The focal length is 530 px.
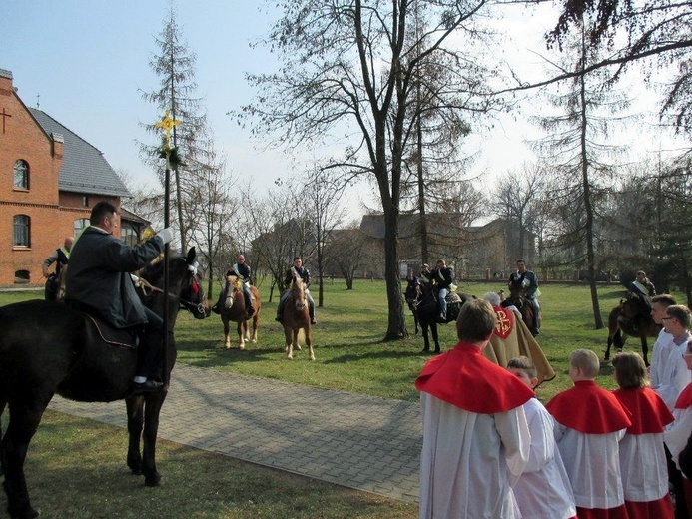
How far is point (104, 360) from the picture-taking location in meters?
5.08

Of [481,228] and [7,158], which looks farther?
[7,158]

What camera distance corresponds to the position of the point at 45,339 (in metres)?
4.63

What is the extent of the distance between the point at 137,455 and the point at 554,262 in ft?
72.2

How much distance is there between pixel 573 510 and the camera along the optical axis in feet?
12.0

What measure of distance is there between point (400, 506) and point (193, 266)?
3.62 m

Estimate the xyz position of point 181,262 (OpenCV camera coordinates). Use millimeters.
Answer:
(-2010, 43, 6523)

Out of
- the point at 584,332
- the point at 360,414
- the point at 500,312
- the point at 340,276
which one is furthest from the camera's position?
the point at 340,276

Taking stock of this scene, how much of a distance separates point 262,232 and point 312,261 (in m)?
8.52

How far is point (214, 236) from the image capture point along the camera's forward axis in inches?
1130

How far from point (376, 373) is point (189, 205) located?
17.4m

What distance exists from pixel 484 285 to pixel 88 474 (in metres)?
47.5

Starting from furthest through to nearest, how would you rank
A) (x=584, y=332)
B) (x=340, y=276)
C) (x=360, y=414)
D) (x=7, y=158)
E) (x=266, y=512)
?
(x=340, y=276) > (x=7, y=158) > (x=584, y=332) > (x=360, y=414) > (x=266, y=512)

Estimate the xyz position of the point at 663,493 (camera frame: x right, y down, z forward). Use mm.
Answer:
(2572, 1897, 4332)

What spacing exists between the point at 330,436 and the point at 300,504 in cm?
222

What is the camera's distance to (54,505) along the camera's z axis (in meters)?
5.09

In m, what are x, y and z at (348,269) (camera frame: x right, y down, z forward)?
(0.29, 1.02, 52.25)

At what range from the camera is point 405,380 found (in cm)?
1118

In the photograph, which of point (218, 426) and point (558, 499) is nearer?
point (558, 499)

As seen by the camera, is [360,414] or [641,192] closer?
[360,414]

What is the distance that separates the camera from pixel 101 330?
5.07 metres

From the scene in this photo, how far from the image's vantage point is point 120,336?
5273mm

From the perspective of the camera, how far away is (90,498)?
208 inches
